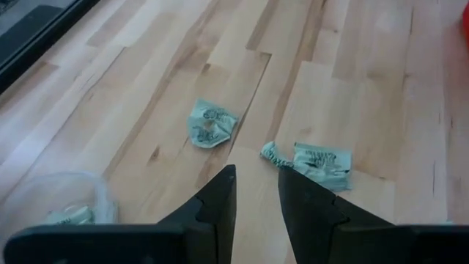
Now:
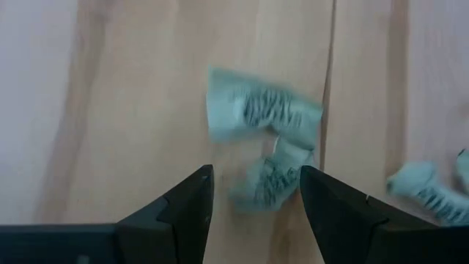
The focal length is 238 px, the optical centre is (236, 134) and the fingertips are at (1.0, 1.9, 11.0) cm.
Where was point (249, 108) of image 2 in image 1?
[206, 113]
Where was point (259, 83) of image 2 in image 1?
[215, 107]
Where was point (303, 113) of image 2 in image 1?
[227, 118]
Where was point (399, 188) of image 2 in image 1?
[262, 150]
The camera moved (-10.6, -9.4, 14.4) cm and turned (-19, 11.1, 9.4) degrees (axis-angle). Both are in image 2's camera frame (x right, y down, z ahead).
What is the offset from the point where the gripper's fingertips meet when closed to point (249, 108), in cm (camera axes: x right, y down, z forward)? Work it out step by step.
Same point in image 1: (206, 113)
Lens distortion: small
With the camera's turn undone = (206, 113) rotated by (19, -11.1, -9.4) degrees = (142, 35)
Parallax in x = 142 - 249 = -107 px
Pixels from centre = 142 - 236 = -94 px
Depth = (focal length * move right - pixels from centre * move ahead) / parallax = (238 * (-10.6) - (-94) * 14.4) / (-107) = (-2522.8 - (-1353.6)) / (-107) = -1169.2 / (-107) = 10.9 cm
Right of the camera = (x - centre x) * depth / focal length = (249 - 236) * 10.9 / 238 = 0.6 cm
Down from the camera = (y - centre y) * depth / focal length = (108 - 134) * 10.9 / 238 = -1.2 cm
Offset = (right, down, depth) - fingertips = (0.6, -1.2, 10.9) - (1.0, 1.9, 11.0) = (-0.4, -3.1, -0.1) cm
Between the fingers? no
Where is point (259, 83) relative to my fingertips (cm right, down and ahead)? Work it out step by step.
Same point in image 1: (215, 107)
Lens distortion: small
With the camera's turn undone = (215, 107) rotated by (19, -11.1, -9.4) degrees = (150, 26)
Parallax in x = 150 - 259 = -109 px
Pixels from centre = 150 - 236 = -86 px
Depth = (focal length * move right - pixels from centre * move ahead) / parallax = (238 * (-10.6) - (-86) * 14.4) / (-109) = (-2522.8 - (-1238.4)) / (-109) = -1284.4 / (-109) = 11.8 cm
Right of the camera = (x - centre x) * depth / focal length = (259 - 236) * 11.8 / 238 = 1.1 cm
Down from the camera = (y - centre y) * depth / focal length = (83 - 134) * 11.8 / 238 = -2.5 cm
Offset = (right, down, depth) - fingertips = (1.1, -2.5, 11.8) - (1.0, 1.9, 11.0) = (0.1, -4.4, 0.8) cm
Between the fingers? no
